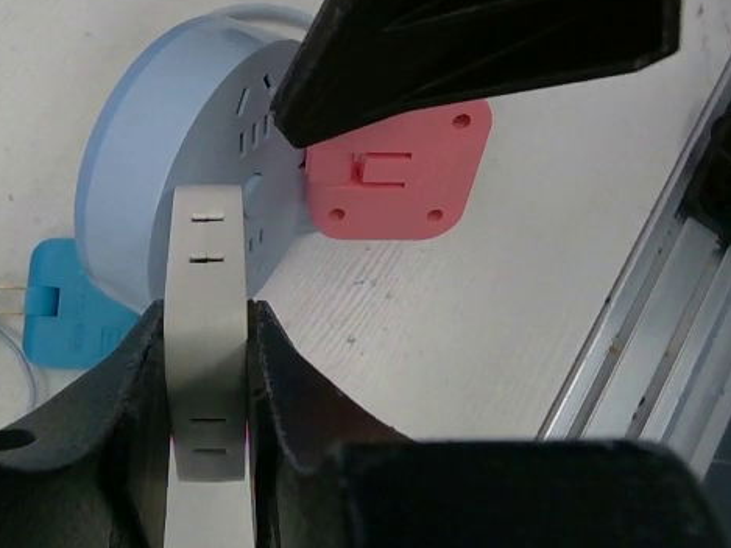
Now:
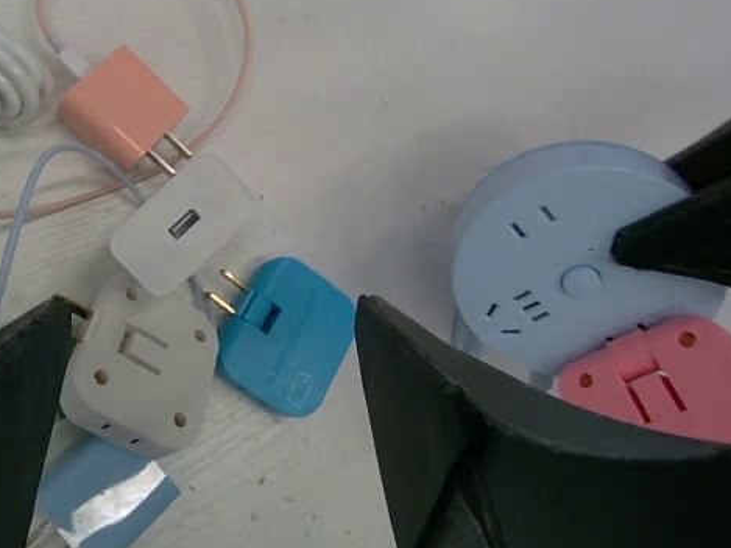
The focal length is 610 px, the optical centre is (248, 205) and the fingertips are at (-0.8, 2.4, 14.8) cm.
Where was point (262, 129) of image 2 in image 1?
out of view
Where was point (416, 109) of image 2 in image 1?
[126, 18]
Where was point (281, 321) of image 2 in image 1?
[63, 299]
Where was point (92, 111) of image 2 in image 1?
out of view
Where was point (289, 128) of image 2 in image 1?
[6, 121]
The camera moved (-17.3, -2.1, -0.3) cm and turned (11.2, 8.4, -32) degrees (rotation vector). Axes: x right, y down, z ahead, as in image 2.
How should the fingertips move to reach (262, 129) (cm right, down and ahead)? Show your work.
Same point in image 1: out of view, so can't triangulate
Depth ~ 31.8 cm
Right of the camera = (x - centre x) * depth / focal length = (262 - 248) * 31.8 / 610 = 0.7 cm
Down from the camera = (y - centre y) * depth / focal length = (129 - 205) * 31.8 / 610 = -4.0 cm
From the fingertips = (right, down, depth) - fingertips = (0.7, -4.0, 31.8) - (-0.8, 2.4, 14.8) = (1.5, -6.4, 17.0) cm
Is that point where the fingertips would close? no
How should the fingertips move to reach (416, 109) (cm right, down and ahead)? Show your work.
Same point in image 1: (126, 18)
Lens distortion: small
Without the rotation = (126, 18) rotated by (-11.2, -8.4, 32) degrees = (128, 75)
Parallax in x = 128 - 416 = -288 px
Pixels from centre = 128 - 248 = -120 px
Depth = (focal length * move right - pixels from centre * move ahead) / parallax = (610 * (-17.3) - (-120) * (-0.3)) / (-288) = (-10553 - 36) / (-288) = -10589 / (-288) = 36.8 cm
Right of the camera = (x - centre x) * depth / focal length = (416 - 248) * 36.8 / 610 = 10.1 cm
Down from the camera = (y - centre y) * depth / focal length = (109 - 205) * 36.8 / 610 = -5.8 cm
From the fingertips = (right, down, depth) - fingertips = (10.1, -5.8, 36.8) - (-0.8, 2.4, 14.8) = (10.9, -8.2, 22.0) cm
Is that point where the fingertips would close? no
